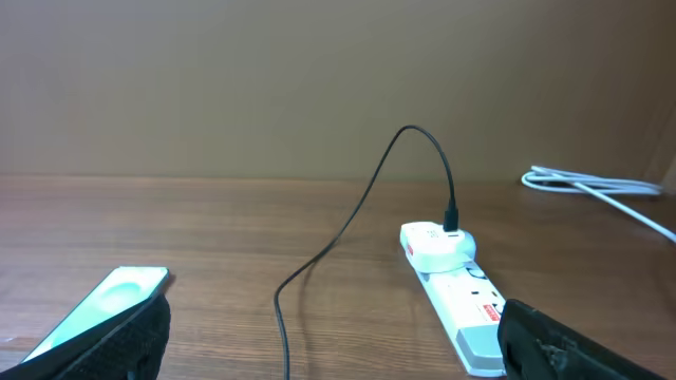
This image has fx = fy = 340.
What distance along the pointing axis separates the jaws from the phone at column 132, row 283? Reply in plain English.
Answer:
The approach-axis offset between the TCP and the phone at column 132, row 283 is 0.221 meters.
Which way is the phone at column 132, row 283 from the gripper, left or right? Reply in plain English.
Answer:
Compared with the jaws, the phone at column 132, row 283 is off to the left.
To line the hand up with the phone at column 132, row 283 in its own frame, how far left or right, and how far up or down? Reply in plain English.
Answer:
To center the phone at column 132, row 283 on the tool axis, the gripper moves 0.222 meters left and 0.177 meters down.
